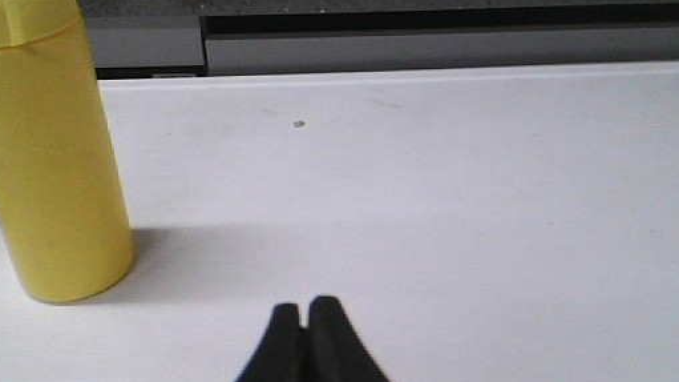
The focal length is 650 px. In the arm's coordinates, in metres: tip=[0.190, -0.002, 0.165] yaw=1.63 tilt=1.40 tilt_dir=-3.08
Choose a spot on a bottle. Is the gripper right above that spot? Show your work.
Bottle: pixel (0, 9)
Going straight down, the gripper lands: below the picture
Error right in the picture ≈ -0.123 m
Error up in the picture ≈ 0.172 m
Picture right, in the arm's axes = (cos(yaw), sin(yaw)) = (cos(1.63), sin(1.63)) = (-0.059, 0.998)
Picture up, in the arm's axes = (-sin(yaw), cos(yaw)) = (-0.998, -0.059)
Move = error right · picture right + error up · picture up = -0.123 · (-0.059, 0.998) + 0.172 · (-0.998, -0.059) = (-0.164, -0.133) m
New position = tip + move = (0.190, -0.002) + (-0.164, -0.133) = (0.026, -0.135) m
Distance to move = √((-0.164)² + (-0.133)²) = 0.211 m
Lined up (within 0.02 m)? 0.211 ≥ 0.02, so no
